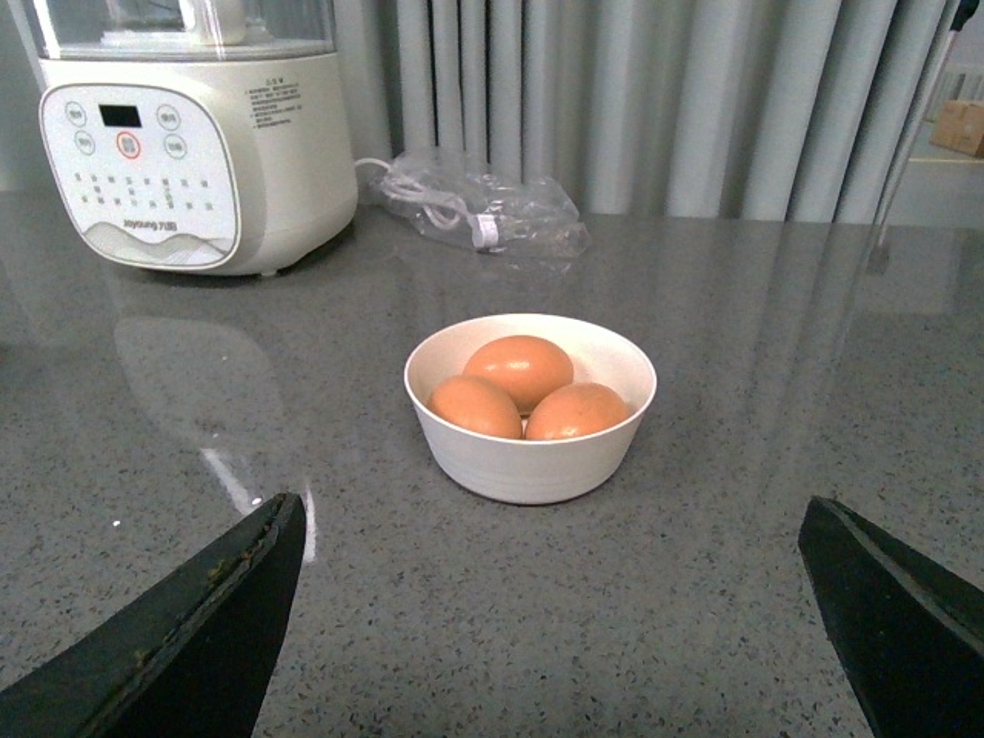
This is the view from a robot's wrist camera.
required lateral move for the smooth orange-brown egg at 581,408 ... right
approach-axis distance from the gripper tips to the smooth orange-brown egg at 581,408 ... 14.9 centimeters
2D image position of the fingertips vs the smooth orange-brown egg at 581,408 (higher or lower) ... lower
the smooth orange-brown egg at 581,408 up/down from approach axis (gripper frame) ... down 7.6 centimeters
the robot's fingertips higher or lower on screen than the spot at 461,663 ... higher
